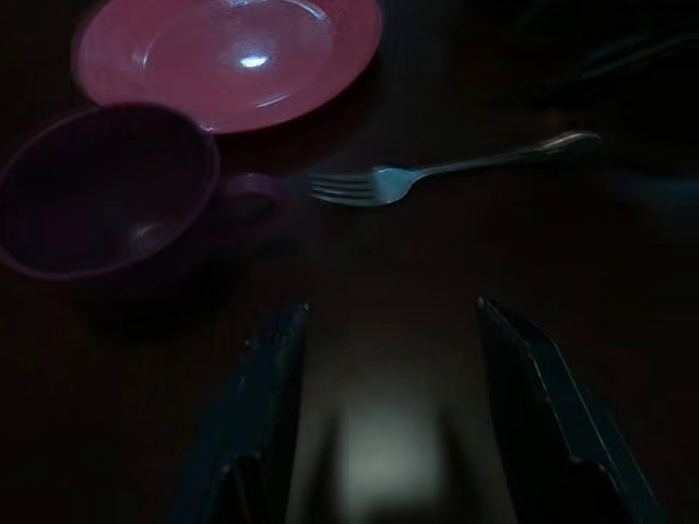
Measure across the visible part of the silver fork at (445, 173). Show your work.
Physical span ≈ 17.1 cm
Endpoints: (312, 195), (596, 149)
Span in the image = √((596 − 312)² + (195 − 149)²) = 288 px
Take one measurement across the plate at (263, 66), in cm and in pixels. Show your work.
Physical span ≈ 20.9 cm
Endpoints: (74, 66), (366, 66)
Span in the image = 366 − 74 = 292 px
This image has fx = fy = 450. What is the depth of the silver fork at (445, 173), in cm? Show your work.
Depth = focal length × physical span / span in the image = 450 × 17.1 / 288 = 26.7 cm
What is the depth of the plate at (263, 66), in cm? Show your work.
Depth = focal length × physical span / span in the image = 450 × 20.9 / 292 = 32.2 cm
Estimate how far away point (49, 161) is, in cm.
21.3
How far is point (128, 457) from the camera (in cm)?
19.4
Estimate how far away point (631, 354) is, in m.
0.209
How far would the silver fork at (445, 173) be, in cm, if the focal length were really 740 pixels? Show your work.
Depth = focal length × physical span / span in the image = 740 × 17.1 / 288 = 43.9 cm
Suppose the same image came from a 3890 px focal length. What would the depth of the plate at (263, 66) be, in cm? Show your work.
Depth = focal length × physical span / span in the image = 3890 × 20.9 / 292 = 278.4 cm
